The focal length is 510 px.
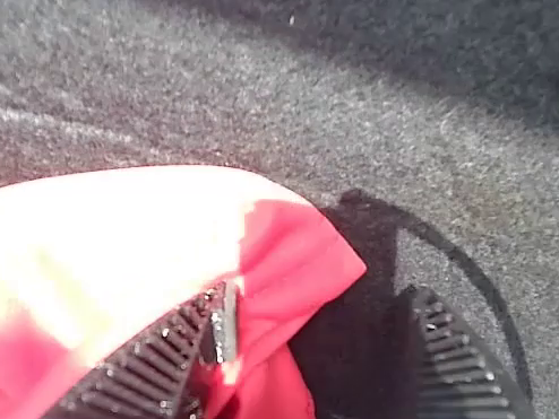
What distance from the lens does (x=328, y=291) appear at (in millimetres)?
123

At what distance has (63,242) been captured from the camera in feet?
0.385

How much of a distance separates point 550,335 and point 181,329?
0.109 metres

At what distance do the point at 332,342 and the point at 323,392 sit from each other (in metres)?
0.019

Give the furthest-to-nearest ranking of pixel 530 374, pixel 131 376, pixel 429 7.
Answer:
pixel 530 374 → pixel 429 7 → pixel 131 376

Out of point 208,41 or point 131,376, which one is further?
point 208,41

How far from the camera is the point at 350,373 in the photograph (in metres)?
0.158

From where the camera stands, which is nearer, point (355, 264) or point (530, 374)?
point (355, 264)

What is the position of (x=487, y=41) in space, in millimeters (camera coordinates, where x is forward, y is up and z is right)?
(120, 38, 47)

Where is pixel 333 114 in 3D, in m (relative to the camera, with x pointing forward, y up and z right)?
(0.128, 0.023, 0.013)

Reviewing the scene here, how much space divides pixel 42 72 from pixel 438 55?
0.314 feet

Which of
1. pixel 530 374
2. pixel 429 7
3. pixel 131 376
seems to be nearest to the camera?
pixel 131 376

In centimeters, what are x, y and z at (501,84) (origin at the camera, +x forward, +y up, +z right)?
(12.4, 2.9, 5.2)

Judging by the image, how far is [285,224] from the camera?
119 mm

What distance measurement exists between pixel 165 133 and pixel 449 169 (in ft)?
0.239

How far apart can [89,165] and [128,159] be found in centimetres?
1.1

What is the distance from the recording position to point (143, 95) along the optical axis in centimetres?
12.7

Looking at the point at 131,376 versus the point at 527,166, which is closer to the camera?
the point at 131,376

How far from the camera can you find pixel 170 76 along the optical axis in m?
0.125

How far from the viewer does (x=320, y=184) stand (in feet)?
0.446

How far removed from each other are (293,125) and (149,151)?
0.124 feet

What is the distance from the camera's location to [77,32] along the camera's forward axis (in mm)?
122

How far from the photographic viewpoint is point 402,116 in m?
0.129
